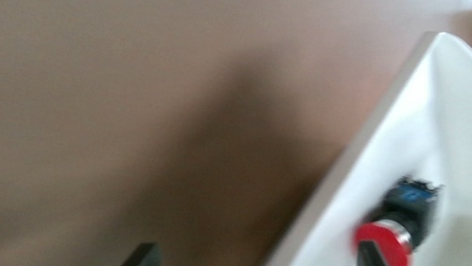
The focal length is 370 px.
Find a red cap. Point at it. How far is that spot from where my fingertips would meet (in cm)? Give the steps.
Where the fingertips would meet: pixel (259, 252), depth ≈ 16.4 cm
Red cap: pixel (392, 239), depth ≈ 22.8 cm
Forward = object depth − fingertip depth = 22.8 − 16.4 = 6.4 cm
Right of the fingertips ≈ 7.8 cm
Down from the fingertips ≈ 1.6 cm
Distance = √(forward² + right² + down²) = √(6.4² + 7.8² + 1.6²) = 10.2 cm
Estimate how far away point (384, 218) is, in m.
0.243
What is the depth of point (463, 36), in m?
0.755
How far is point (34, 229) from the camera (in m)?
0.233
